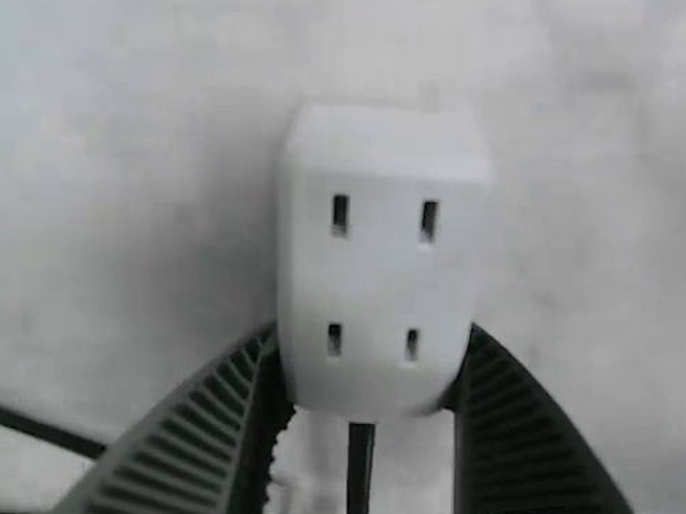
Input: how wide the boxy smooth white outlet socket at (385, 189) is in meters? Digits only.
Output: 0.031
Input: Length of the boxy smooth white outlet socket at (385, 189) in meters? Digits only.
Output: 0.054
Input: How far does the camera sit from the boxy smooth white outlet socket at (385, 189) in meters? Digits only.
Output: 0.090
